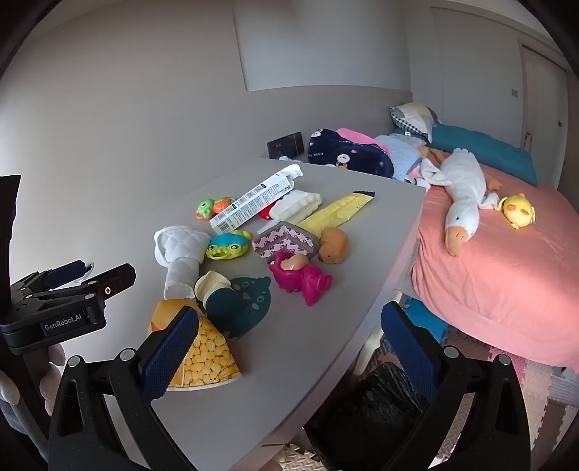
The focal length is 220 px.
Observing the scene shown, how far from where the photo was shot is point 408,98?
6.108 ft

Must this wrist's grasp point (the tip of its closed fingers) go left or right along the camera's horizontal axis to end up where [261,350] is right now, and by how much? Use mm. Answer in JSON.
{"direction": "left", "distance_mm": 27}

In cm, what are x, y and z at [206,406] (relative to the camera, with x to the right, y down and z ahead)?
(-7.3, 14.3, 14.8)

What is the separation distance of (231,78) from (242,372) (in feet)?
2.15

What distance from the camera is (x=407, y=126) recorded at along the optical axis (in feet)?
4.71

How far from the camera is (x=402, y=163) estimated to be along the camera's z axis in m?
0.84

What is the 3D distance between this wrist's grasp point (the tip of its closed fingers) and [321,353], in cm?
8.4

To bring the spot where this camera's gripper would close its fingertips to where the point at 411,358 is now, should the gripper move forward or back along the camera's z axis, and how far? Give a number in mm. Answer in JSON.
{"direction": "back", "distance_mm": 57}

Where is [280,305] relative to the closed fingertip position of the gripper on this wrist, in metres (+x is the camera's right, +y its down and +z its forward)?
(-0.010, 0.028, 0.100)

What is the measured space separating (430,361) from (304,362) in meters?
0.14

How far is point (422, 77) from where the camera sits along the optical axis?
1.75m

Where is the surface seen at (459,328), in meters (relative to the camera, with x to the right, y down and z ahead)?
(0.776, 0.384, 0.743)

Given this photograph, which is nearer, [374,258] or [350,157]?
[374,258]

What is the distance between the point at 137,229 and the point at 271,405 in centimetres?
45.6

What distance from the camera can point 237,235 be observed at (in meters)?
0.29

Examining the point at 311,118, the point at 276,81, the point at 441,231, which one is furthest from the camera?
the point at 311,118

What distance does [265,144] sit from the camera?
658mm

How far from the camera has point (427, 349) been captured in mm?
66

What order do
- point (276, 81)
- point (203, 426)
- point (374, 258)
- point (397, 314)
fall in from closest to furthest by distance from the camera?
point (397, 314) < point (203, 426) < point (374, 258) < point (276, 81)

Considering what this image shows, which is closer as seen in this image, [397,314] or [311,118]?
[397,314]

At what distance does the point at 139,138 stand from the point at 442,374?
0.57 metres

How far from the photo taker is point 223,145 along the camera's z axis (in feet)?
1.80

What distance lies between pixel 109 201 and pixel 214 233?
281 mm

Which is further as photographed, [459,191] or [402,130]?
[402,130]

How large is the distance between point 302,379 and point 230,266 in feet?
0.56

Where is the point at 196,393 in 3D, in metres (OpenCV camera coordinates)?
(-0.085, 0.136, 0.157)

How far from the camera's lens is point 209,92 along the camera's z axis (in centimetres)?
44.8
